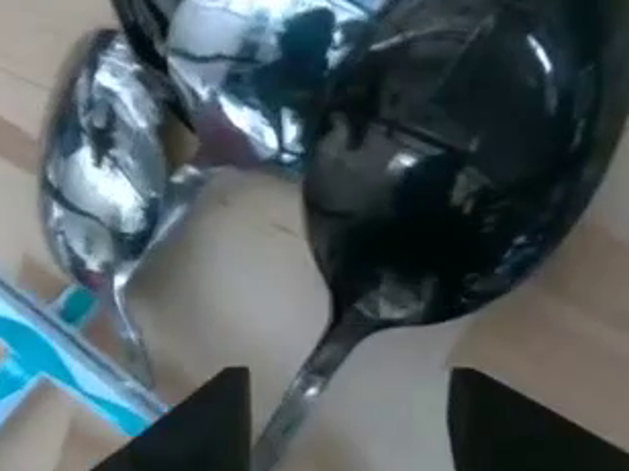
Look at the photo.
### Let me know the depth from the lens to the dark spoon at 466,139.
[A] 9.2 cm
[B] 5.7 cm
[A] 9.2 cm

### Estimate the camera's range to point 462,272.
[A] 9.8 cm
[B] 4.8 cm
[A] 9.8 cm

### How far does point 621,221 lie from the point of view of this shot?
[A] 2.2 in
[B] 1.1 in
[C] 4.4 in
[C] 4.4 in

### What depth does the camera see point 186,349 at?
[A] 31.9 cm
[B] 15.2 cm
[B] 15.2 cm

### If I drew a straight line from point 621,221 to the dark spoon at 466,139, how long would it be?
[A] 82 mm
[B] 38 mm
[B] 38 mm

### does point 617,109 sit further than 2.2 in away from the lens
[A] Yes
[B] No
[A] Yes

